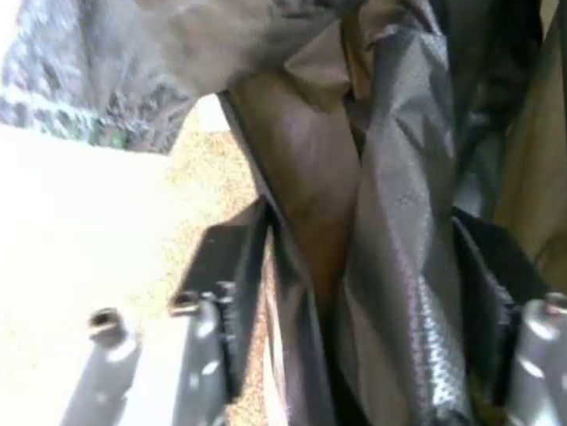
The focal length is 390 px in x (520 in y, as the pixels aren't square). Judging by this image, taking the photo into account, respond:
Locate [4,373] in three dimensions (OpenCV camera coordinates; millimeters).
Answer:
(-192, 84, 281)

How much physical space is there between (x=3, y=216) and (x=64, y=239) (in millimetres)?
43

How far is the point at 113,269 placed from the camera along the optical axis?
317mm

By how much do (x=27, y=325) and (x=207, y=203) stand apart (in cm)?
14.8

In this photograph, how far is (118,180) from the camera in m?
0.336

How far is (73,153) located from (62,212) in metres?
0.039

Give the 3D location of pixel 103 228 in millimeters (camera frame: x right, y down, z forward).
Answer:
(-144, 10, 323)

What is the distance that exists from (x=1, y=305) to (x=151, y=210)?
114 mm

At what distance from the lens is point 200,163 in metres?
0.361

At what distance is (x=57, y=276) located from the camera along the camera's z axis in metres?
0.305

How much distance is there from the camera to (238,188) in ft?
1.197

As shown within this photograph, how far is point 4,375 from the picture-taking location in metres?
0.281

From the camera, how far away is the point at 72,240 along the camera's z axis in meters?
0.314

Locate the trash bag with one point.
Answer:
(405, 178)

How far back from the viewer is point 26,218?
309mm
